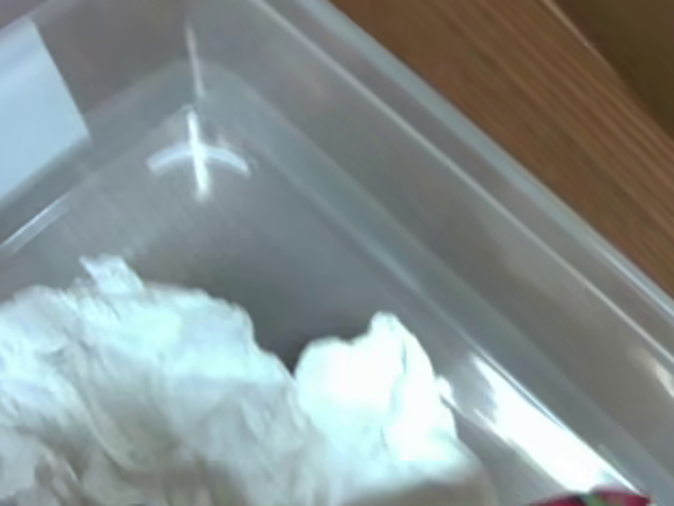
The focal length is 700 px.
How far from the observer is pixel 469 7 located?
14.08 inches

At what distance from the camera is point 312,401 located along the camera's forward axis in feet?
0.81

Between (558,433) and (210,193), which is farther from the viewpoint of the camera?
(210,193)

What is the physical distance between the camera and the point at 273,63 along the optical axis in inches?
9.92

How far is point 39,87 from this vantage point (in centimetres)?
24.3

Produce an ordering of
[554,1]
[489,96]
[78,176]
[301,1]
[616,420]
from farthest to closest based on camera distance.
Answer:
1. [554,1]
2. [489,96]
3. [78,176]
4. [616,420]
5. [301,1]

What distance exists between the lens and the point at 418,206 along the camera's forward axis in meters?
0.26

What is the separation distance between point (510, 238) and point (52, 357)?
0.16 meters

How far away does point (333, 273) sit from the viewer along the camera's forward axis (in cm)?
29.4

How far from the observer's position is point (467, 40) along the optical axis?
35.1 cm

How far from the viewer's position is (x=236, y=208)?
0.30 m

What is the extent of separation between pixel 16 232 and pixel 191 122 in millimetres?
79

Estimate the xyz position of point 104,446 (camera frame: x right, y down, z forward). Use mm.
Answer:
(-76, 65, 246)

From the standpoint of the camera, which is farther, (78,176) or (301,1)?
(78,176)

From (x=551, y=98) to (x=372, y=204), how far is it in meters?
0.12

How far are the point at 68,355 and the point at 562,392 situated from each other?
186 mm

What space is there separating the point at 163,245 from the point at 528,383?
0.16 m

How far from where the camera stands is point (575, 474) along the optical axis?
0.27 meters

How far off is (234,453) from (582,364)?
0.426 feet

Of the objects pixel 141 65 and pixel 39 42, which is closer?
pixel 39 42

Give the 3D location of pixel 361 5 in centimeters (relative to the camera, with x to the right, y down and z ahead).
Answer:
(1.4, -12.0, 35.2)

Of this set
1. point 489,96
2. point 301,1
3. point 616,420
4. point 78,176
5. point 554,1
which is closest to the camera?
point 301,1

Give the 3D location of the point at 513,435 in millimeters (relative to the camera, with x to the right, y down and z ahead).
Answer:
(71, 74, 274)
